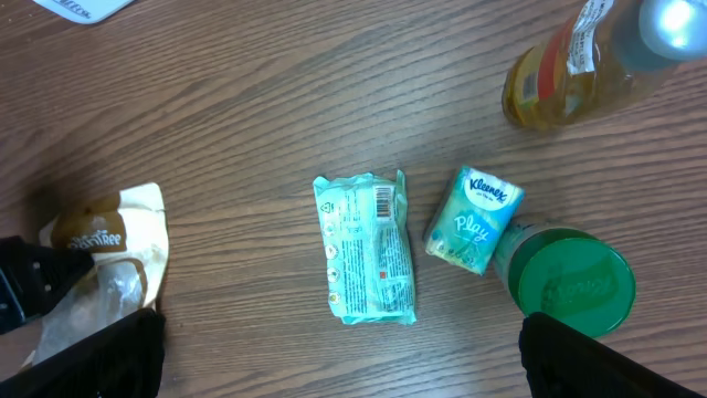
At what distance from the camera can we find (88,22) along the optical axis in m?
0.326

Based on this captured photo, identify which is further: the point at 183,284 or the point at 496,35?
the point at 183,284

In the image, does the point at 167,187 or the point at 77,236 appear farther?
the point at 77,236

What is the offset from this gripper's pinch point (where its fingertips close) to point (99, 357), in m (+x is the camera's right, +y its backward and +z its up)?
(-0.050, 0.024, 0.003)

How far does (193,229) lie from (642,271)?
389mm

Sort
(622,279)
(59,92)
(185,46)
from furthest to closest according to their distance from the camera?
(59,92), (185,46), (622,279)

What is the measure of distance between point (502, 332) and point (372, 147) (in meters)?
0.194

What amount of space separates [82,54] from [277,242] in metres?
0.262

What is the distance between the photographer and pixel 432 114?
29.4 centimetres

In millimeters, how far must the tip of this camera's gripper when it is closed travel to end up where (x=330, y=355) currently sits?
267

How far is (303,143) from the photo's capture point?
1.035ft

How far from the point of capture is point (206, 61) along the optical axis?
1.054ft

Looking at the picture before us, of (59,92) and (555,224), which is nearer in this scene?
(555,224)

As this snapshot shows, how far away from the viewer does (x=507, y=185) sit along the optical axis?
266 mm

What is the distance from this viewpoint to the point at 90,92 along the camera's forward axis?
345 mm

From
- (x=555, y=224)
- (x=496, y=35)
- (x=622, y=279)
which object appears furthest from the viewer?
(x=496, y=35)

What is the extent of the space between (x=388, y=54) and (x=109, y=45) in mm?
263

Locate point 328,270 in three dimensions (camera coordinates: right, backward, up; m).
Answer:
(-0.018, -0.298, -0.060)

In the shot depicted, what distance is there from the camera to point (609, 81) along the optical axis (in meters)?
0.159

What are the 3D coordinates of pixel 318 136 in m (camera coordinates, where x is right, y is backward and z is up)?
(-0.027, -0.312, 0.053)

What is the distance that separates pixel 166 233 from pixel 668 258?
0.436m

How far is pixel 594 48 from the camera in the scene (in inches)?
6.04

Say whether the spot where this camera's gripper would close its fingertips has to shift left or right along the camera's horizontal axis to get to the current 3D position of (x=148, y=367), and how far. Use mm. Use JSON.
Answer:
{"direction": "left", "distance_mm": 50}

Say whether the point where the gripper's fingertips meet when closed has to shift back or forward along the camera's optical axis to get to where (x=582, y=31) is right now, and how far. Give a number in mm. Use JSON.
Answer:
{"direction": "forward", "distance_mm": 64}

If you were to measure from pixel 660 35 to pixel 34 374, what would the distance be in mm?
197

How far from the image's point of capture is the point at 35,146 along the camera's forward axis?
1.189 feet

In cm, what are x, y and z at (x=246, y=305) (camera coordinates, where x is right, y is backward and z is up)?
(-10.0, -34.5, -10.4)
